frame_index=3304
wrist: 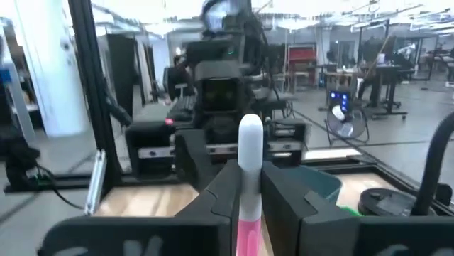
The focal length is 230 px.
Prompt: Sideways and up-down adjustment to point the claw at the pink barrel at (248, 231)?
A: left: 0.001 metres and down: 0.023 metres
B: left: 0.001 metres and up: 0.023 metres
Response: A

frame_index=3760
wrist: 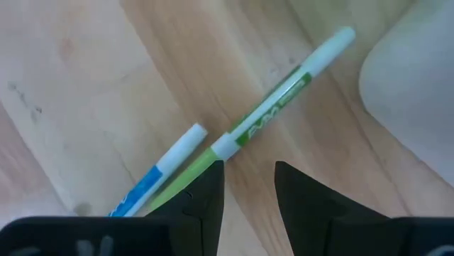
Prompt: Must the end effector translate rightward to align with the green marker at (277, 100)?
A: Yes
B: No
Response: A

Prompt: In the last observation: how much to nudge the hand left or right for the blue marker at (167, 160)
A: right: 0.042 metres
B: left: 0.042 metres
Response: B

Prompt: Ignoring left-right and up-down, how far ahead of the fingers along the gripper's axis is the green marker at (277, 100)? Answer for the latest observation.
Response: 0.017 metres

